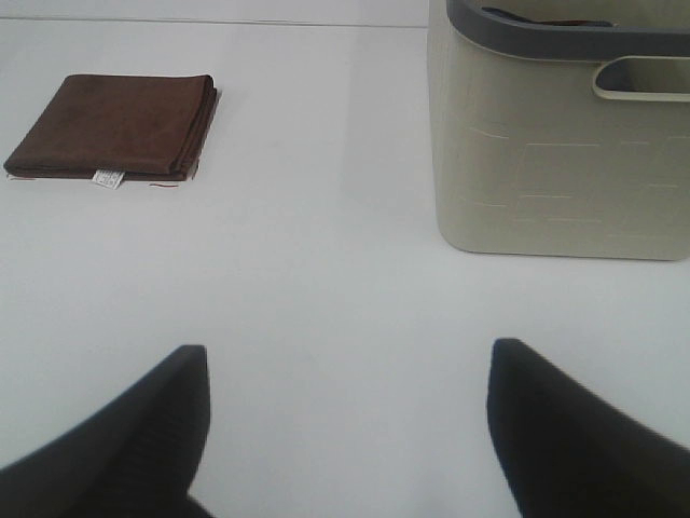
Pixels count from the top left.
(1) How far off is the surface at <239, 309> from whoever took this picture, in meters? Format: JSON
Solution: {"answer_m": 0.42}
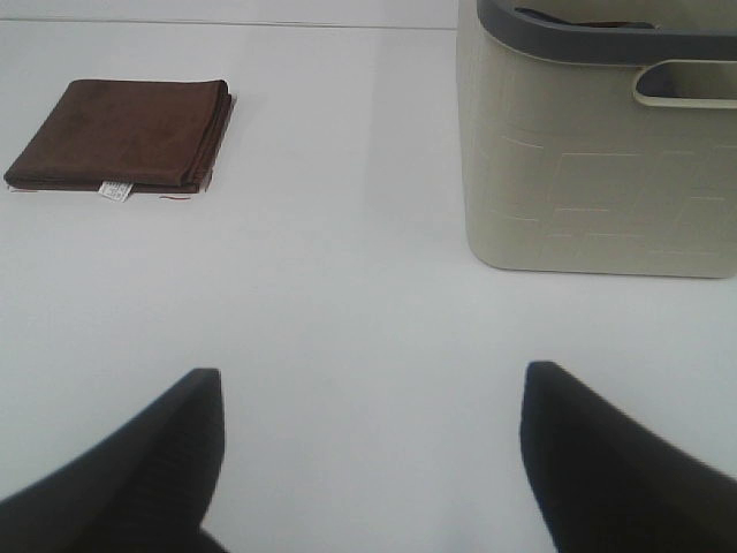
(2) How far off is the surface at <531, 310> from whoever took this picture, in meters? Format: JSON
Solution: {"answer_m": 0.43}
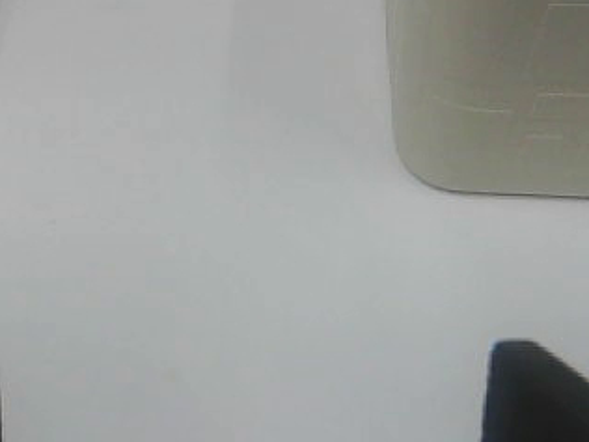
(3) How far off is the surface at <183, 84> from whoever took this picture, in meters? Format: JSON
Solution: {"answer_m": 0.50}
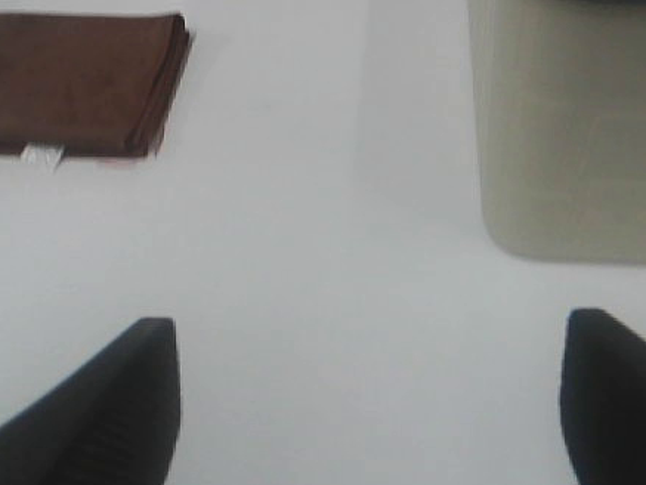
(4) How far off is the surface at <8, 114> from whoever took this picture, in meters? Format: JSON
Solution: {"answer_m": 0.54}
